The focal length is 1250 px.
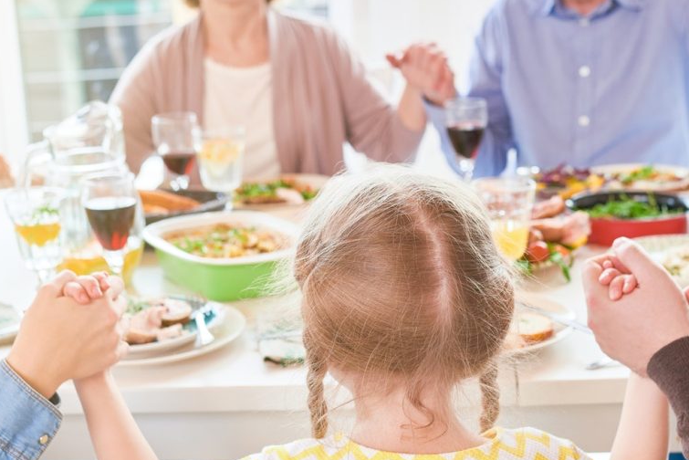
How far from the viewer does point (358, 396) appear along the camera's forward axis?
3.64ft

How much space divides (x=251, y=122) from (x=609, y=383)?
164 cm

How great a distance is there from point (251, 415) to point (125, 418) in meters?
0.24

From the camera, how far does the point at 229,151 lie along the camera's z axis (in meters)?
2.25

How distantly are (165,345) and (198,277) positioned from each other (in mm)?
277

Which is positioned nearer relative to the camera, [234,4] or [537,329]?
[537,329]

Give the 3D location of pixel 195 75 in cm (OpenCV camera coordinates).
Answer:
(-34, -35, 288)

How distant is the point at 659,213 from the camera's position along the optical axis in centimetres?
200

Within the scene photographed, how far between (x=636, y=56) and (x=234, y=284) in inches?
64.2

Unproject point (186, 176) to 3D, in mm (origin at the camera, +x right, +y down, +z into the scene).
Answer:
(-298, -100, 2387)

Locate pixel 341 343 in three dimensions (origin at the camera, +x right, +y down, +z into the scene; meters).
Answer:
(0.00, 0.10, 1.09)

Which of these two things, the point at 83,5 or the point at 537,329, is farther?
the point at 83,5

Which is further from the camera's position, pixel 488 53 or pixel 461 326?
pixel 488 53

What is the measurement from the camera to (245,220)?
1927 millimetres

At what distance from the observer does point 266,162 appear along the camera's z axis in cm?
291

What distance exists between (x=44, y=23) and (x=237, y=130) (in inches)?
83.3

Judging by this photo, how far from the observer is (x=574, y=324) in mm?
1565

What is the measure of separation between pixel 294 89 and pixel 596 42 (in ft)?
2.56

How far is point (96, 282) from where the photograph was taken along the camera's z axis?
1.29 meters

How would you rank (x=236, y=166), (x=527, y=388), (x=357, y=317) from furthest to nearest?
(x=236, y=166) > (x=527, y=388) > (x=357, y=317)

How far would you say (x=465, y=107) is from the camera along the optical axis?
7.42 feet

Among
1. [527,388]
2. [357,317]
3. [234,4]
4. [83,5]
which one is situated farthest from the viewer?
[83,5]

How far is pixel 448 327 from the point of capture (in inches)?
42.2
